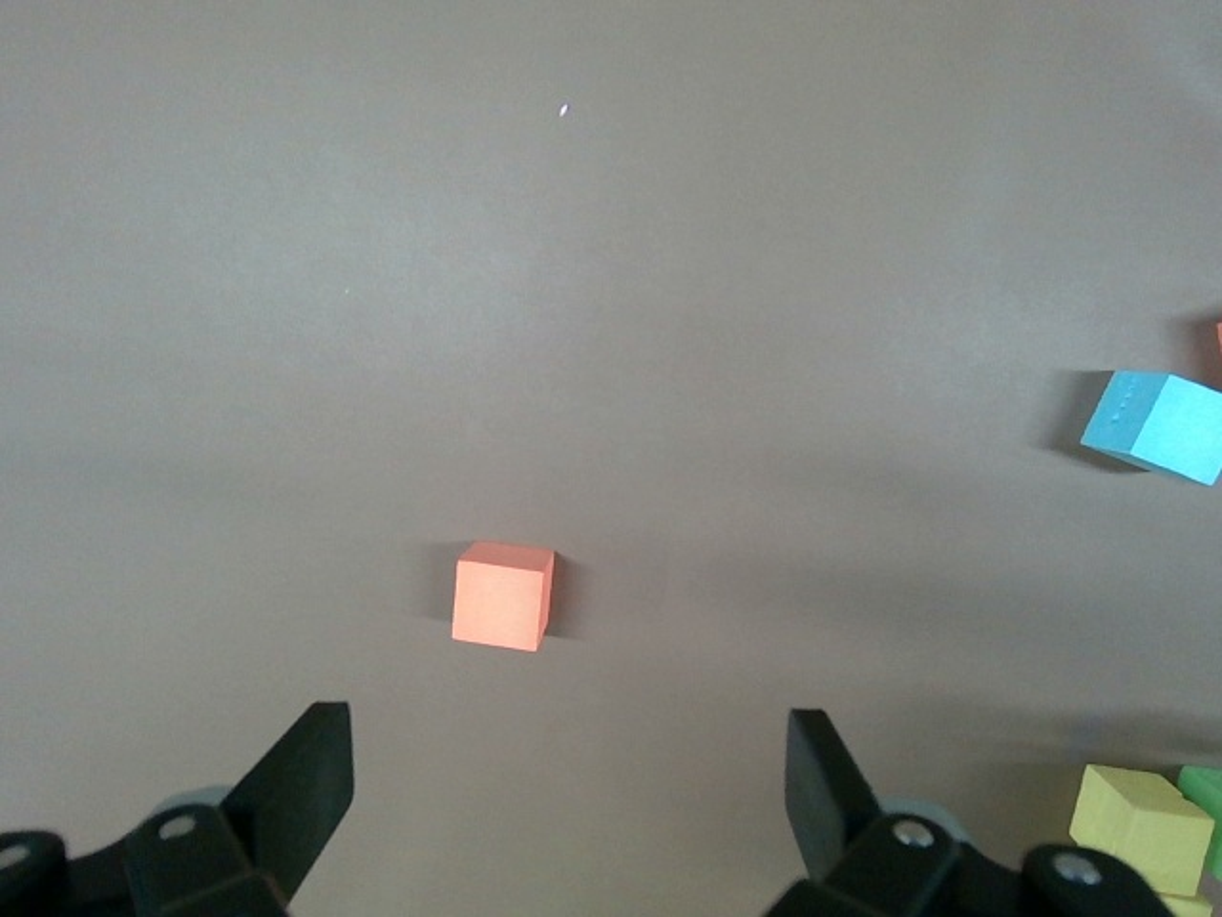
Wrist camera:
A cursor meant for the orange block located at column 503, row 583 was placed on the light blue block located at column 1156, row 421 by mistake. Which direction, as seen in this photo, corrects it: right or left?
left

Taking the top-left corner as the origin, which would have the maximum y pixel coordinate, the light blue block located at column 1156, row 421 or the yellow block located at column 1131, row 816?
the yellow block

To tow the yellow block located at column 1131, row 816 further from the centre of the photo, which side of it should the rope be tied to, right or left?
right

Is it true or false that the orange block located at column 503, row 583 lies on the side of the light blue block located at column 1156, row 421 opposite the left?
false

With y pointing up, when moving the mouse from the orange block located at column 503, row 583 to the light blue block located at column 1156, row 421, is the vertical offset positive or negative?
positive

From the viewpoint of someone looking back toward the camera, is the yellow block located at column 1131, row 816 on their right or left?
left

